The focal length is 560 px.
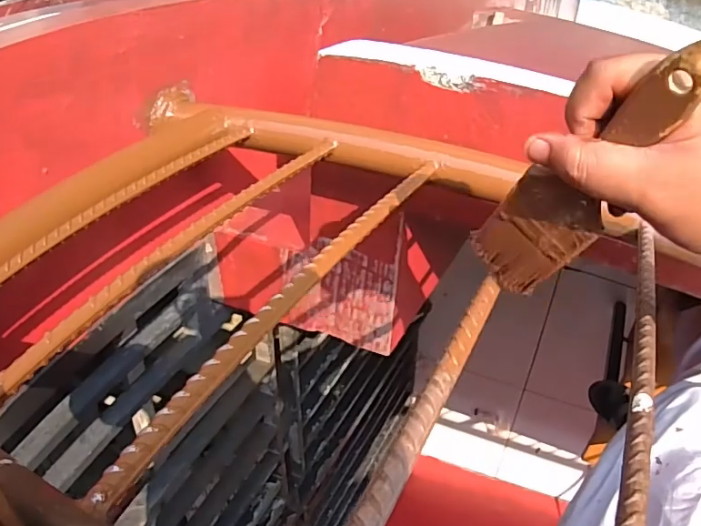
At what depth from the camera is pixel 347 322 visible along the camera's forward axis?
750mm

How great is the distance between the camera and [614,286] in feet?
6.050

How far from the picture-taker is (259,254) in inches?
30.25

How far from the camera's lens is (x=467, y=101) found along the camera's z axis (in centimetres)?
54.3

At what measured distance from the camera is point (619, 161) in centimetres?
20.5

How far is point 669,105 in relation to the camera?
184mm

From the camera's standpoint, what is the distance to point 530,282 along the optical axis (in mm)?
311

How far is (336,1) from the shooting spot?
88.1 centimetres
